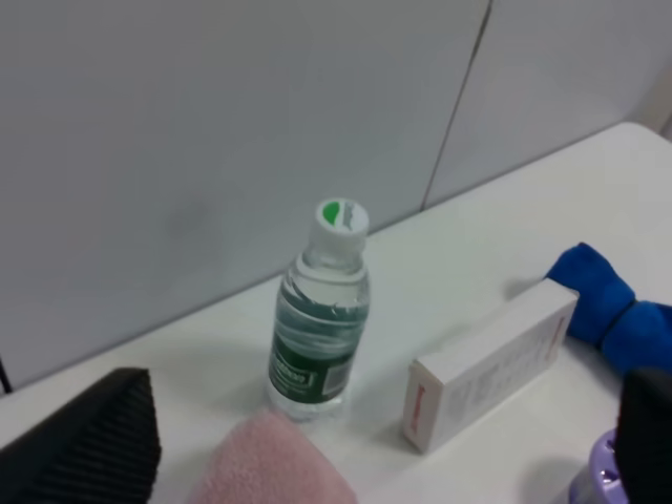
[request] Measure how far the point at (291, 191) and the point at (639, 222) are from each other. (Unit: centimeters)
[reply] 40.9
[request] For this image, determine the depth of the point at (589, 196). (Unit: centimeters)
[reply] 70.6
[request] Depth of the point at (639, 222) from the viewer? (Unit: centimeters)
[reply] 68.7
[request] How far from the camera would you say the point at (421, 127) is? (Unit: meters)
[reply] 0.548
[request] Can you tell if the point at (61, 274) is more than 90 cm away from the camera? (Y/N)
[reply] N
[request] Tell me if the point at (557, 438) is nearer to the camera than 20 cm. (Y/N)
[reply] N
